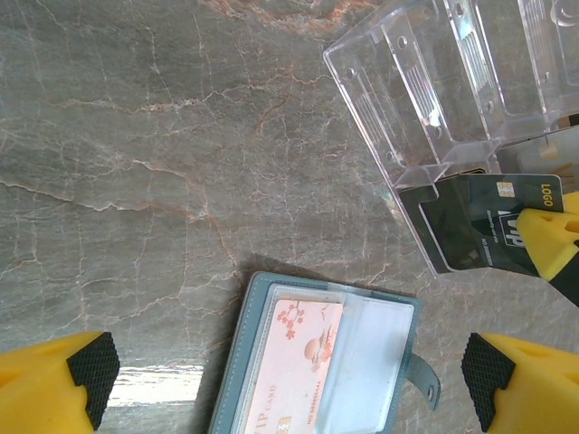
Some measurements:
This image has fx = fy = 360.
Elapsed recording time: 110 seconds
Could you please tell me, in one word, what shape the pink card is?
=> Rectangular
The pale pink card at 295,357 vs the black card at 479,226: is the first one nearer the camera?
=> Yes.
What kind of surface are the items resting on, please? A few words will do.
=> A grey, marble-look surface
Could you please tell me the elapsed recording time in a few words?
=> 110 seconds
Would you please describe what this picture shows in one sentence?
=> A yellow gripper holds a dark card by a clear plastic holder, while an open blue card wallet with a pink card inside lies nearby on a grey, veined surface.
